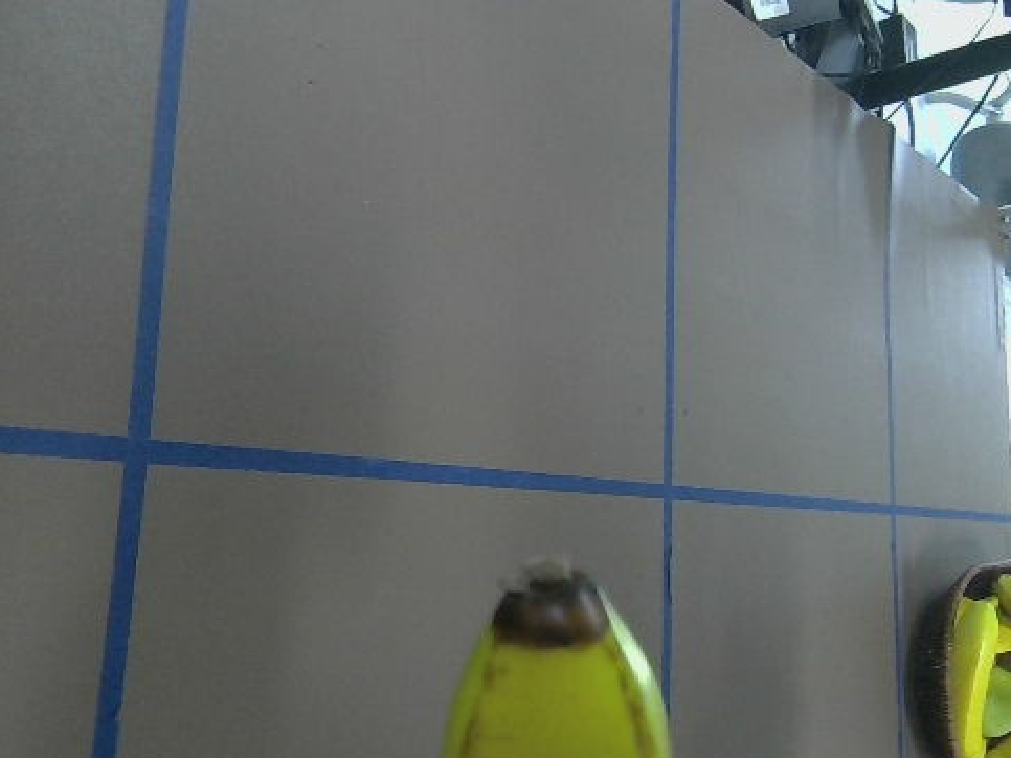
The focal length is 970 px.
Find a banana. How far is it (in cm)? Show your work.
Location: (557, 744)
Endpoints: (455, 700), (660, 700)
Span in pixels = 660 − 455 = 205 px
Actual span ≈ 2.8 cm
Depth = focal length × actual span ÷ span in pixels = 970 × 2.8 ÷ 205 = 13.2 cm
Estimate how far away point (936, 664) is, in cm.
95.8
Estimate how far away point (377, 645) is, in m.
0.477
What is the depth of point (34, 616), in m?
0.362
